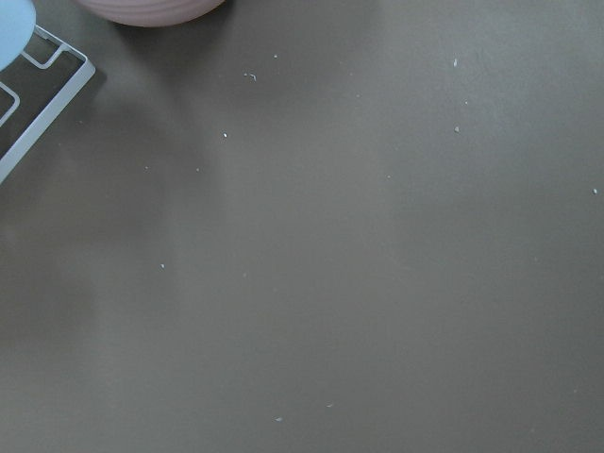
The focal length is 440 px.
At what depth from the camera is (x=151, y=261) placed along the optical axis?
32.0 centimetres

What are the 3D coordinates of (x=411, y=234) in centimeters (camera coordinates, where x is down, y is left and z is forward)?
(0.4, -8.1, 32.5)

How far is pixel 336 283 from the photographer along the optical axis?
0.316 metres

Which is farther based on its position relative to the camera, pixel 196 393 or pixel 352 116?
pixel 352 116

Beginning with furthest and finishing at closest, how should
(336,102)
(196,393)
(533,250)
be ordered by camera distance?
(336,102)
(533,250)
(196,393)

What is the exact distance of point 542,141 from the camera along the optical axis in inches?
13.44

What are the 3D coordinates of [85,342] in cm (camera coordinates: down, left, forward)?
(7.9, 15.2, 30.8)

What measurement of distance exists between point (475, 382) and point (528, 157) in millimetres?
175

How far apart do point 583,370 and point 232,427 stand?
0.801ft

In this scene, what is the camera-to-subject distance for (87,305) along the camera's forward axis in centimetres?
31.3

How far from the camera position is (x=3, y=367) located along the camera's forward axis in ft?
0.996

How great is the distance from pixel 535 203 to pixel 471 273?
7.5cm

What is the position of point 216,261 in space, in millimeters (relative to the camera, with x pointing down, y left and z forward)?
(24, 63, 320)

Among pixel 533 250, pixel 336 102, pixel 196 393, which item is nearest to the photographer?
pixel 196 393

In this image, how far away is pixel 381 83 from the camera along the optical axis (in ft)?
1.159

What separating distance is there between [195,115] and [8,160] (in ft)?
0.476

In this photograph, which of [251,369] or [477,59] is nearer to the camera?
[251,369]

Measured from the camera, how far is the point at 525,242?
1.061 ft

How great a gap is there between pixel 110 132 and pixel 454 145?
0.880ft

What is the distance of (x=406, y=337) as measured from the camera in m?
0.308

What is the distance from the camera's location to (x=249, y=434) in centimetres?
29.3

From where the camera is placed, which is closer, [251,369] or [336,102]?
[251,369]

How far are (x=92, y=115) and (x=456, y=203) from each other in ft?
0.955
